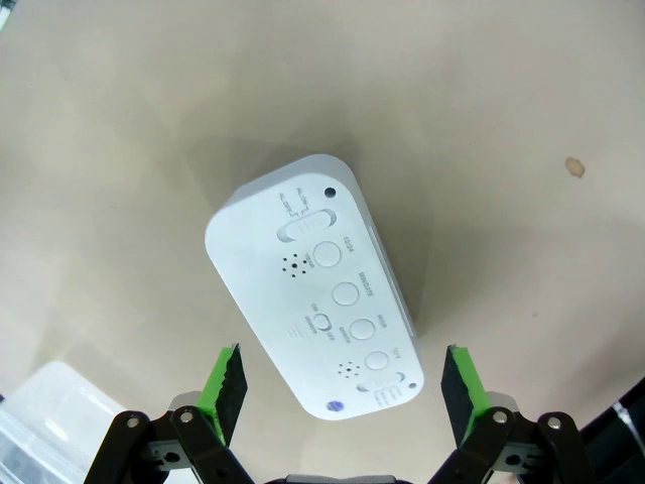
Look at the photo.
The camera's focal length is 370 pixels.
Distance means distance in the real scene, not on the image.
how far between the spot at (121, 300) and the spot at (369, 30)
Tell me briefly. About 23.0 centimetres.
At what distance from the camera does the spot at (369, 30) appear? Tell me briefly. Roughly 15.8 centimetres from the viewpoint.
Say whether the spot at (385, 108) sits closer to the lens than the spot at (157, 239) does. yes
Estimate depth: the spot at (625, 350). Tell me briefly. Around 22.4 centimetres.
Are the camera and the spot at (121, 300) more than 57 centimetres apart? no
So which is further, the spot at (241, 22) or the spot at (18, 313)? Tell me briefly. The spot at (18, 313), by depth.
Q: distance between the spot at (18, 313) and the spot at (385, 108)? Tell me briefly. Around 34.3 centimetres, point to point.
